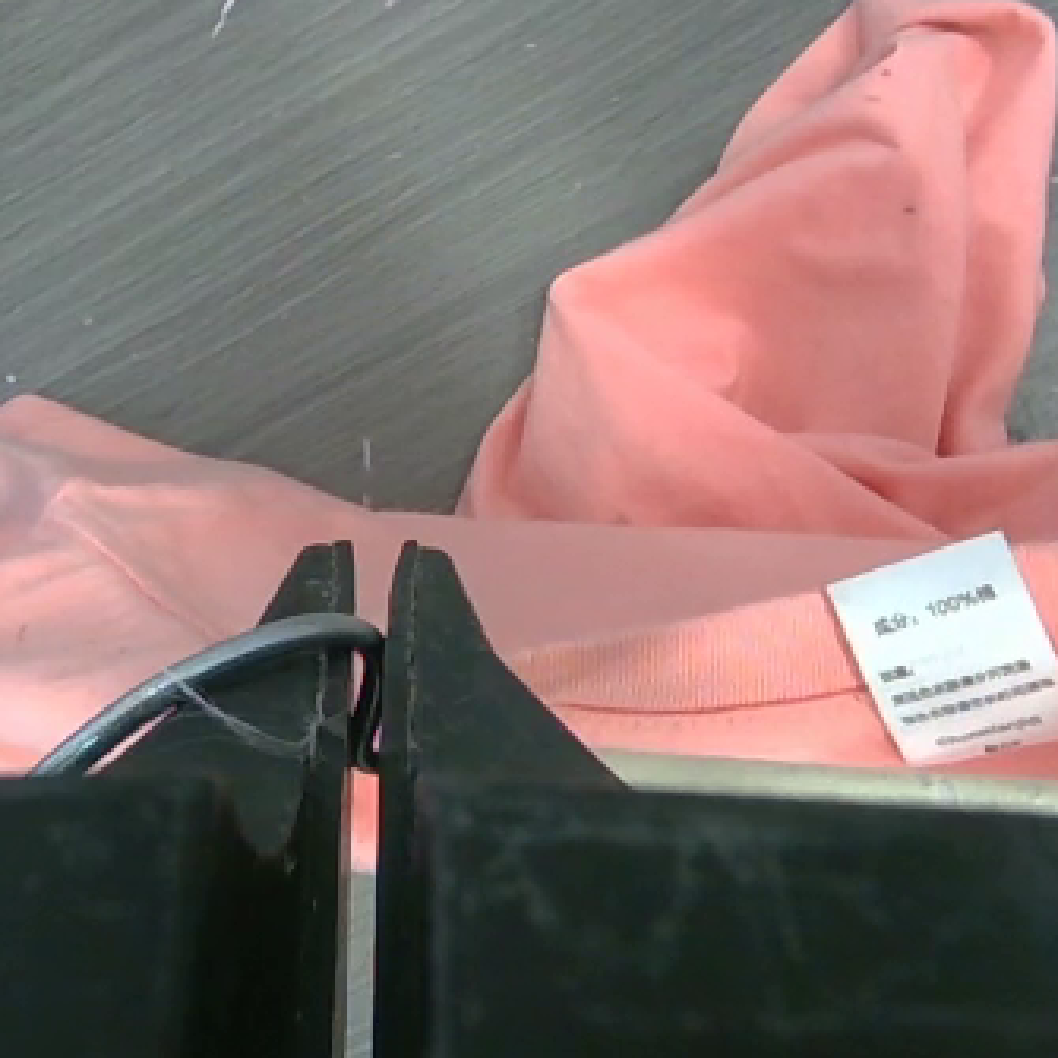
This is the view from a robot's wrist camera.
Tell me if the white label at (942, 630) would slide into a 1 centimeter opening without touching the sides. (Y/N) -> N
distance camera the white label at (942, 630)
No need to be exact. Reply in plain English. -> Estimated at 17 centimeters.
